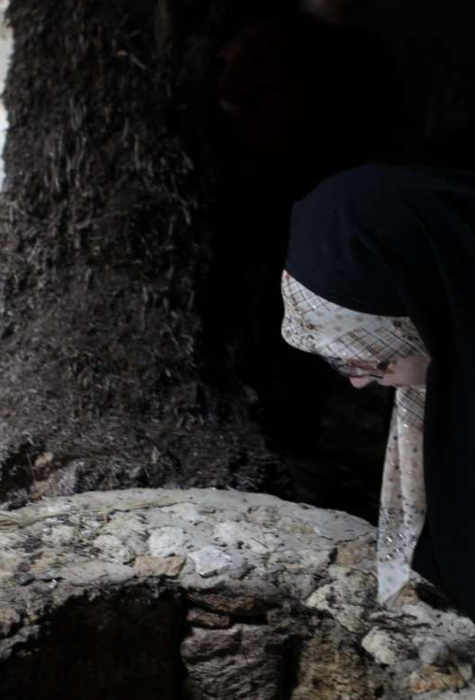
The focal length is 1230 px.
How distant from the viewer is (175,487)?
9.71 feet

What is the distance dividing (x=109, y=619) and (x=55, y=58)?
1.61 metres

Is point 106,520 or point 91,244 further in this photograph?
point 91,244

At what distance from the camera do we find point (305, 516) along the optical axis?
2488 mm

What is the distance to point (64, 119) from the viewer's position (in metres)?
3.24

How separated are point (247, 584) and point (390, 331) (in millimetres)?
649

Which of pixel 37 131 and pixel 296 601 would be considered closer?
pixel 296 601

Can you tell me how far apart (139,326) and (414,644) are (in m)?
1.44

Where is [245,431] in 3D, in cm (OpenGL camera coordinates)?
(2, -22, -329)

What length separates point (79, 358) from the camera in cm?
323

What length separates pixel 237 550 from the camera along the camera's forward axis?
2.34m

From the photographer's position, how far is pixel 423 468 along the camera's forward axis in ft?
6.65

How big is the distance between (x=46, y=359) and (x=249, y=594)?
121cm

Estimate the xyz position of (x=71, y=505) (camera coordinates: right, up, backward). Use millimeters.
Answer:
(-341, -319, -2511)

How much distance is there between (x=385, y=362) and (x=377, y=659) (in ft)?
1.79

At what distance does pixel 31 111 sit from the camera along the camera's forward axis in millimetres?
3290

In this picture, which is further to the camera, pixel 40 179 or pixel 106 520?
pixel 40 179

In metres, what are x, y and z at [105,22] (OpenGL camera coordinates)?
(-0.34, 0.84, -3.19)

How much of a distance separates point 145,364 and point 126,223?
1.23ft

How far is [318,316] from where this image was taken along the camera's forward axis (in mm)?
1864

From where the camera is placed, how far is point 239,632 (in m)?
2.28
